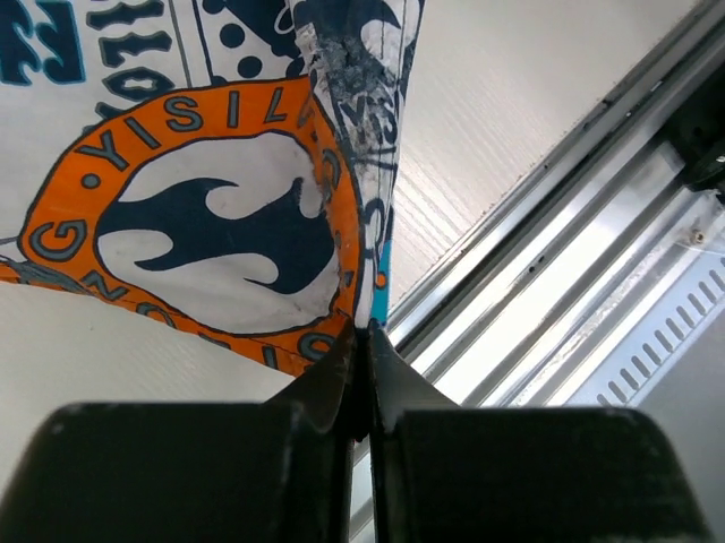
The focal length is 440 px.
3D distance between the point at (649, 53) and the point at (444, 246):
18.5 centimeters.
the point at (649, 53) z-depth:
27.9 centimeters.
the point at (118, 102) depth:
21.1 centimeters.
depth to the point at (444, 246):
25.4 centimeters.
